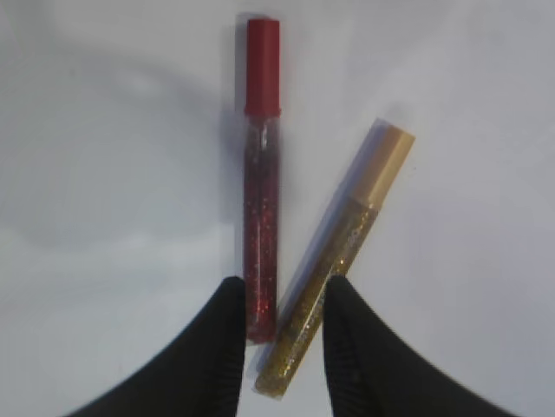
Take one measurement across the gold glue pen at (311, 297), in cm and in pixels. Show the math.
Real span ≈ 12.9 cm
Edges: (264, 395), (395, 128)
Apparent span = √((395 - 264)² + (395 - 128)²) = 297 px
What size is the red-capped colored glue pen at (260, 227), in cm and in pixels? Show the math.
Real span ≈ 12.9 cm
Edges: (259, 342), (263, 19)
Apparent span = √((263 - 259)² + (342 - 19)²) = 323 px
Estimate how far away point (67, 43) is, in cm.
15.2
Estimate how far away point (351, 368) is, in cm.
8.5
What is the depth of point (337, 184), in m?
0.176
